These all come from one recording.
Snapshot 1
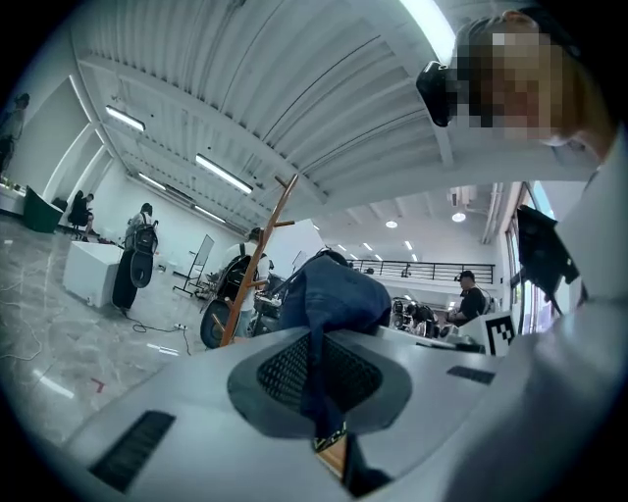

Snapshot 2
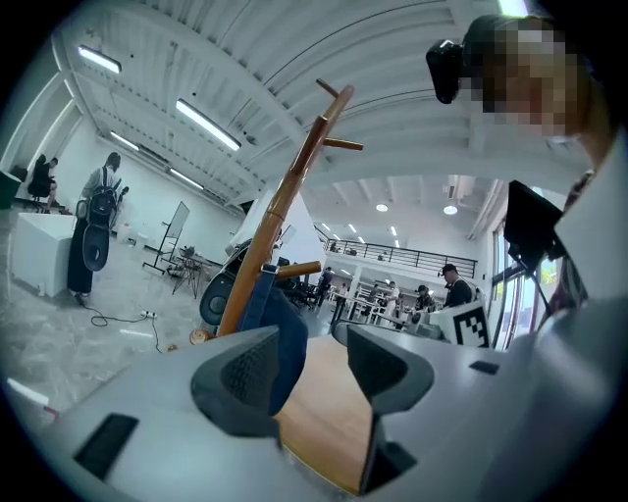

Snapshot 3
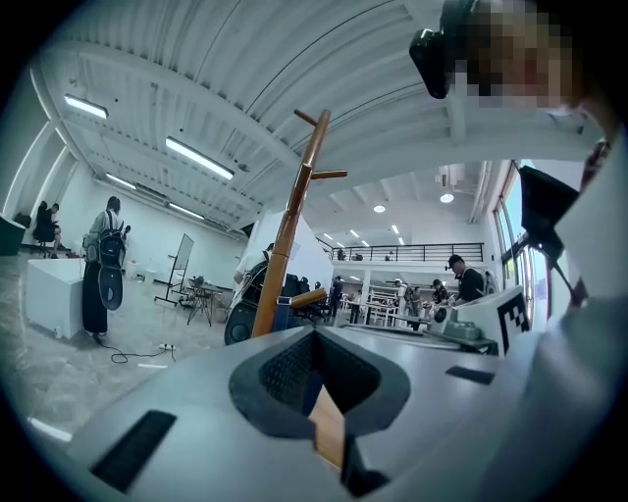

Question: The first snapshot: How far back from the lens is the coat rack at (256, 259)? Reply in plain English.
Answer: About 0.59m from the camera.

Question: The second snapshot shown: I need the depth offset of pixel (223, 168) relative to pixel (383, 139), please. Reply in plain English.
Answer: Roughly 1.74m farther from the camera.

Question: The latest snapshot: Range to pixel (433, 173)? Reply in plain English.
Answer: Looks like 3.74m.

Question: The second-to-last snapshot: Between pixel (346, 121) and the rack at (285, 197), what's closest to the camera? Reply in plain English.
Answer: That's the rack at (285, 197).

